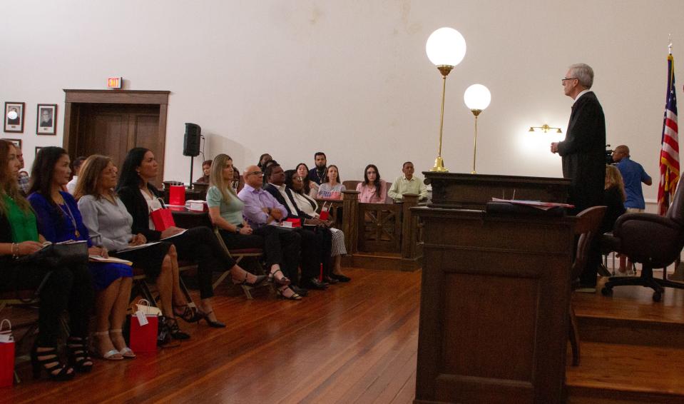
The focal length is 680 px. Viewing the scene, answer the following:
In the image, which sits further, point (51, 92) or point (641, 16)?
point (51, 92)

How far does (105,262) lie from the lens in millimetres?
3588

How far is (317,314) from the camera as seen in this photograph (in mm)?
5043

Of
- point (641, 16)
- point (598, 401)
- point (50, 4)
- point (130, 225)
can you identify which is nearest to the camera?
point (598, 401)

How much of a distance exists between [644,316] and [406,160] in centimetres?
702

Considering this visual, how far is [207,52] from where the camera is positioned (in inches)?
449

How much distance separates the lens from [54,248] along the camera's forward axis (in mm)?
3201

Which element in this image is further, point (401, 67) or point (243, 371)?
point (401, 67)

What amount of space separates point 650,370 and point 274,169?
402 centimetres

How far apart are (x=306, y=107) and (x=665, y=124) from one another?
5.51 m

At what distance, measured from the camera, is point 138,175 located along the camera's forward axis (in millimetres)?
4457

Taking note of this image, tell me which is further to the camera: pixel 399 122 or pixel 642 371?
pixel 399 122

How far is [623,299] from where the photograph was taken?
4.17 metres

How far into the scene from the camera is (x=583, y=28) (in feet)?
32.1

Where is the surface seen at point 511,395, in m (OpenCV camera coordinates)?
(0.69, 0.79, 2.78)

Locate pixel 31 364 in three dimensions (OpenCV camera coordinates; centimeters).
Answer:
(-148, 77, 324)

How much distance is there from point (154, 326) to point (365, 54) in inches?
302

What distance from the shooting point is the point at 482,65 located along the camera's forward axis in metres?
10.1

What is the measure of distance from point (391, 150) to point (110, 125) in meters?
5.27

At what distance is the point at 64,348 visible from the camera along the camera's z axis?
3688mm

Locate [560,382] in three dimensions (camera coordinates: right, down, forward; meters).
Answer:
(0.89, 0.73, 2.75)

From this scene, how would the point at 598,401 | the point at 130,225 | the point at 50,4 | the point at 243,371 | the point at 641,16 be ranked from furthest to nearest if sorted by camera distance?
the point at 50,4 → the point at 641,16 → the point at 130,225 → the point at 243,371 → the point at 598,401

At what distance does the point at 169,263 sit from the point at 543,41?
7.56m
